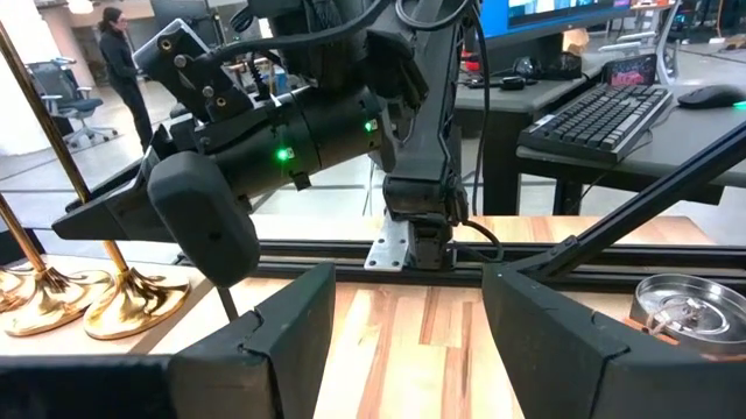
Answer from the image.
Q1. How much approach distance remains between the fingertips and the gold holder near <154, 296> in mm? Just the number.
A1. 124

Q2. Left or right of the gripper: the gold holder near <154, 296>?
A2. left

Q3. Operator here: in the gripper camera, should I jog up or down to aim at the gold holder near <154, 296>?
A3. down

